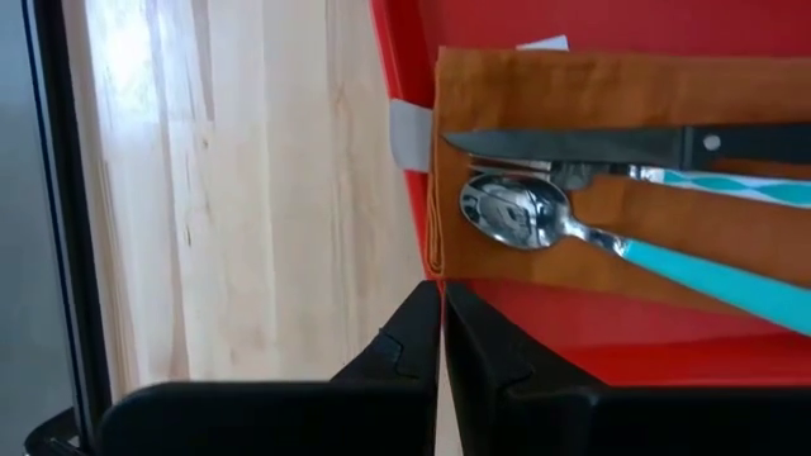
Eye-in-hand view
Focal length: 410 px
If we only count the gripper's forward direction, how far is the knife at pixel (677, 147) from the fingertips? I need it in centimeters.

7.1 centimeters

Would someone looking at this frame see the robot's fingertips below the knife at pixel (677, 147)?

Yes

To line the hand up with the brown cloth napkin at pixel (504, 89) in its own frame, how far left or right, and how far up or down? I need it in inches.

1.3 inches to the right, 2.1 inches up

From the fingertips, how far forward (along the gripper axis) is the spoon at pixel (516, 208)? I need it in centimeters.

8.8 centimeters

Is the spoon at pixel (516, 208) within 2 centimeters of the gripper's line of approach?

No

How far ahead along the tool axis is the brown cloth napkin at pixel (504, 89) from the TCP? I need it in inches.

4.1 inches

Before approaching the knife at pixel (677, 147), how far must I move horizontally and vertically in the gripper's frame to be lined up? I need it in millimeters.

98 millimeters to the right, 31 millimeters up

